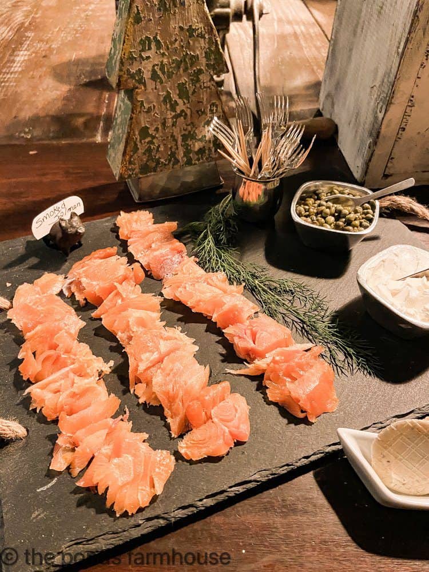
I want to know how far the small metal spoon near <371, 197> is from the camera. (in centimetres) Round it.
Somewhere near 70 cm.
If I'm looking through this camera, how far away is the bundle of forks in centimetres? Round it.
Roughly 68 cm.
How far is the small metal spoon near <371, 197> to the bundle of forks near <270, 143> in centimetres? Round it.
Roughly 13 cm in a straight line.
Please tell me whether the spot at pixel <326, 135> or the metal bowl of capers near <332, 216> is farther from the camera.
The spot at pixel <326, 135> sits farther back.
